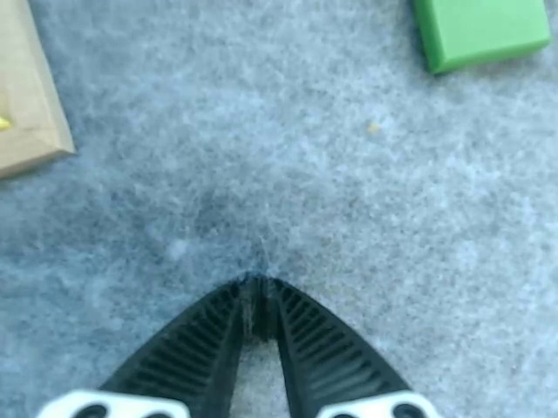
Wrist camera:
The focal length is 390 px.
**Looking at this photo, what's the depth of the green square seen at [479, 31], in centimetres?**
12.3

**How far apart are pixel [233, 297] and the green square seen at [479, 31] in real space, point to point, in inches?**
4.3

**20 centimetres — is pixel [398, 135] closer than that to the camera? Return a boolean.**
True

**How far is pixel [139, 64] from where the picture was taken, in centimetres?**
11.9

